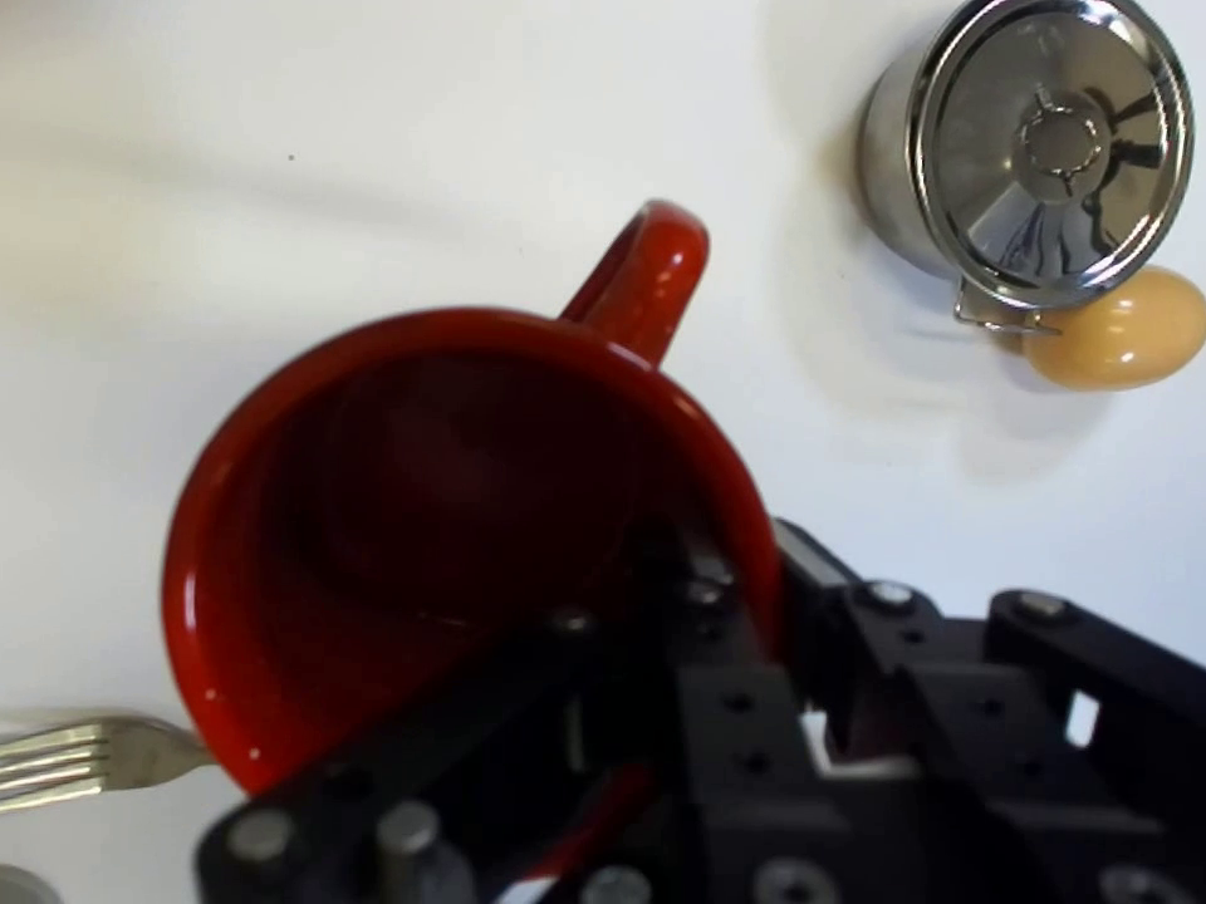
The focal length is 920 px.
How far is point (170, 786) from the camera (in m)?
0.300
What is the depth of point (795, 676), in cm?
12.8
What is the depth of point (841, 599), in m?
0.125
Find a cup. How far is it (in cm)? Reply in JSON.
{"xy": [427, 478], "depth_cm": 18.6}
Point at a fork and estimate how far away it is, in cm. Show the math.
Location: (116, 751)
Endpoints: (73, 724), (86, 795)
Span in pixels = √((86 - 73)² + (795 - 724)²) = 72 px
True span ≈ 2.4 cm
Distance = focal length × true span / span in pixels = 920 × 2.4 / 72 = 30.7 cm
